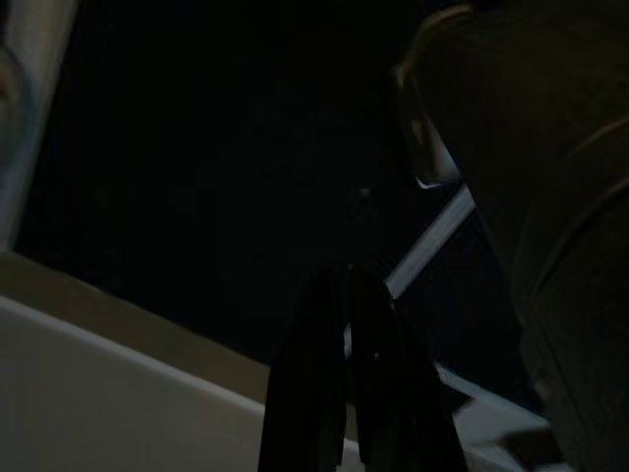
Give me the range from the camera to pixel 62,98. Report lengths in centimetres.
56.5 centimetres
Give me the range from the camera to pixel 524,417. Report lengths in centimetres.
86.1 centimetres
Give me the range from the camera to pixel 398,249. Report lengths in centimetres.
67.5 centimetres
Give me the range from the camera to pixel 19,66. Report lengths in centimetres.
52.4 centimetres
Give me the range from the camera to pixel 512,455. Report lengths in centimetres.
91.5 centimetres
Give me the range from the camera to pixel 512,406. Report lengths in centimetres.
84.5 centimetres
